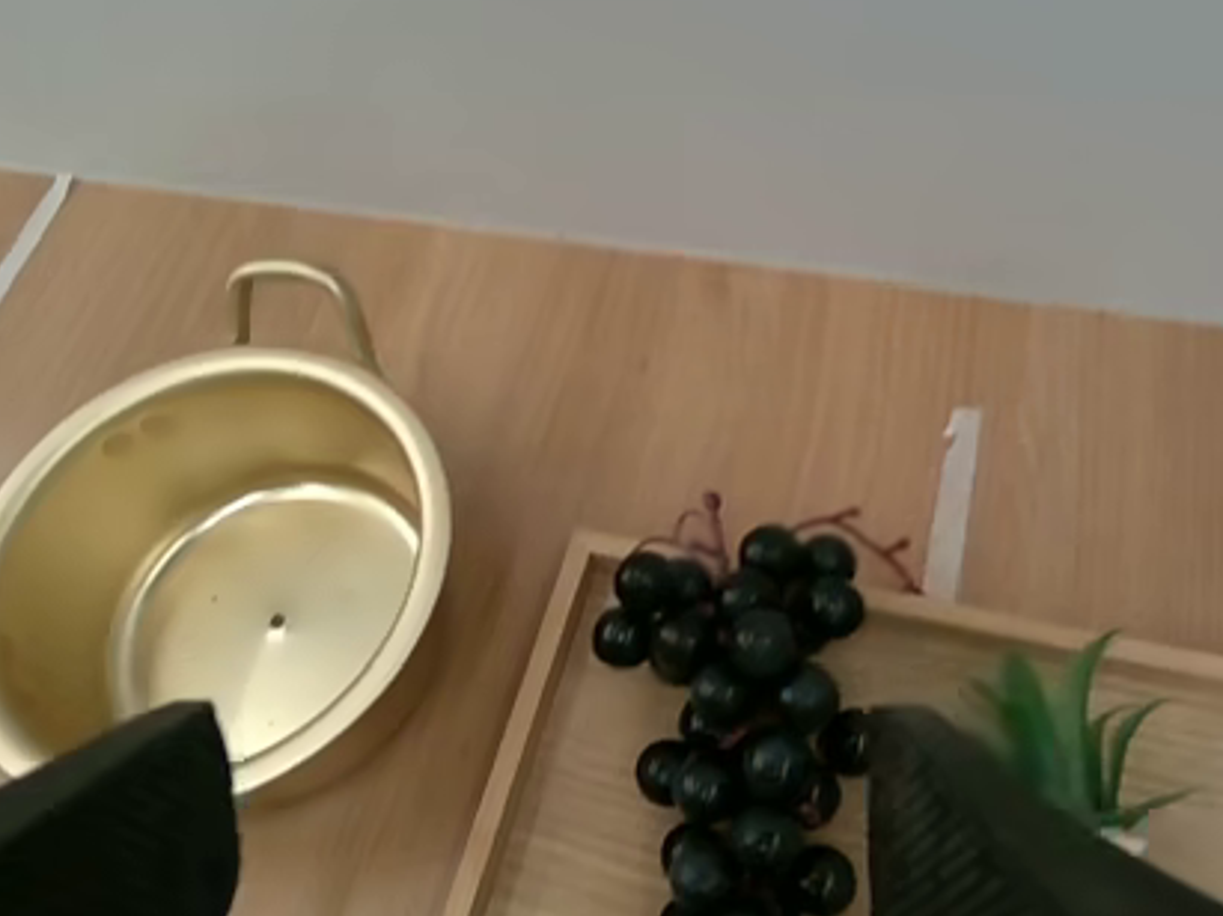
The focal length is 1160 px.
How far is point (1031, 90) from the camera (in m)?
0.384
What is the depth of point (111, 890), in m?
0.092
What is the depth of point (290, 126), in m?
0.497
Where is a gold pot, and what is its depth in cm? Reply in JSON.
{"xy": [227, 533], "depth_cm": 45.1}
